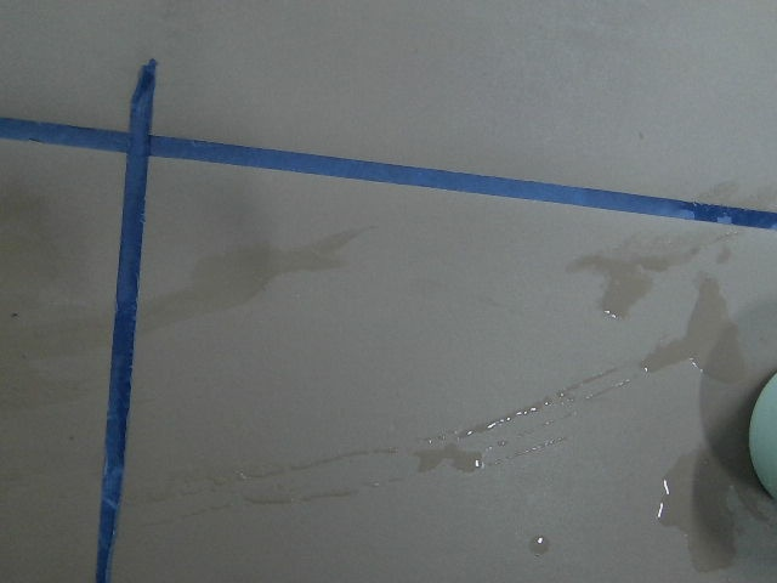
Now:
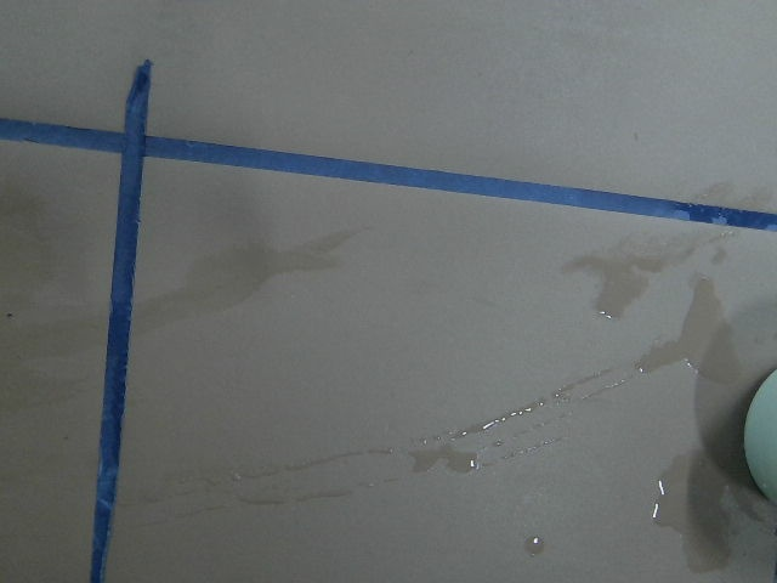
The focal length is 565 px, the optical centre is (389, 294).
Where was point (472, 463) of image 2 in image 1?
[477, 462]
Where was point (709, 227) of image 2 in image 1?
[714, 226]
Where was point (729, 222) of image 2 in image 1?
[733, 222]
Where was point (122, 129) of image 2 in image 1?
[126, 128]
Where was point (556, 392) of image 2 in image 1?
[561, 392]
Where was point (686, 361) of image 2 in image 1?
[691, 360]
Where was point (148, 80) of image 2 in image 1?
[153, 80]
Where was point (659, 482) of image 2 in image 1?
[664, 482]
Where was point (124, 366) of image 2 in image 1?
[129, 365]
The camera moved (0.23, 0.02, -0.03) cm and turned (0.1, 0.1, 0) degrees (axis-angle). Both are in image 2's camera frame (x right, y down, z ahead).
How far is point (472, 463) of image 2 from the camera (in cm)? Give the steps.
Match in image 1: (477, 462)
Lens distortion: small
Corrected for the turn = (477, 462) rotated by (-0.1, -0.1, 0) degrees = (476, 463)
Parallax in x = 476 - 472 = 4 px, too small to triangulate
Depth by eye ~ 31.4 cm
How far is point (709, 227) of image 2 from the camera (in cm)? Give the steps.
Match in image 1: (714, 226)
Lens distortion: small
Corrected for the turn = (714, 226) rotated by (-0.1, -0.1, 0) degrees = (713, 227)
Parallax in x = 713 - 709 = 4 px, too small to triangulate
Depth by eye ~ 33.1 cm
